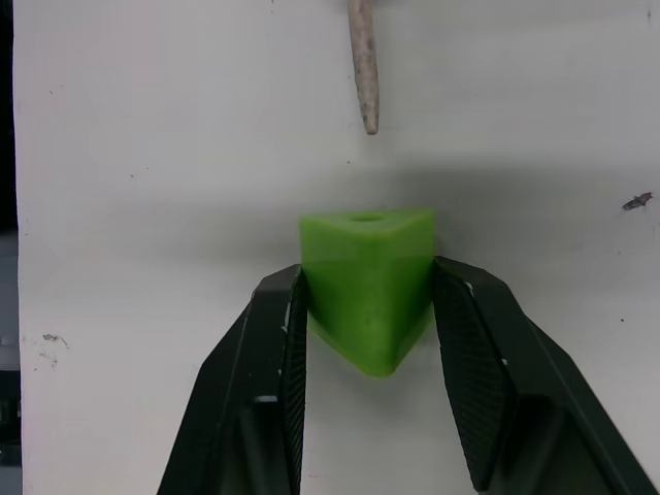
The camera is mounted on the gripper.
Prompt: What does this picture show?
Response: A gripper with two black fingers is holding a small green block over a pale, slightly dirty surface.

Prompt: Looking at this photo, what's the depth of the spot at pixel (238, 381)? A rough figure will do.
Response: Around 6 centimeters.

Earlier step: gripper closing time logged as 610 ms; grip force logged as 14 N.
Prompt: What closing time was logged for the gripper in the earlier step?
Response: The logged gripper closing time was 610 ms.

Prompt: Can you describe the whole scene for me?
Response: Two black gripper fingers reach in from the bottom of the view and hold a green, wedge-like block between them. Below is a whitish surface with scattered dark specks, and a thin, pointed greyish-brown object comes in from the top. A dark area runs along the left edge.

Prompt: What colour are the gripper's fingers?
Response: The gripper's fingers are black.

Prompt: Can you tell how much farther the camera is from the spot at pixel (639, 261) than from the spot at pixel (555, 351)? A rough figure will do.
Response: Around 3 centimeters.

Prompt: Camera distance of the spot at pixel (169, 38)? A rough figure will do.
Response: Around 11 centimeters.

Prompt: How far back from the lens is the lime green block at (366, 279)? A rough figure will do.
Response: Around 8 centimeters.

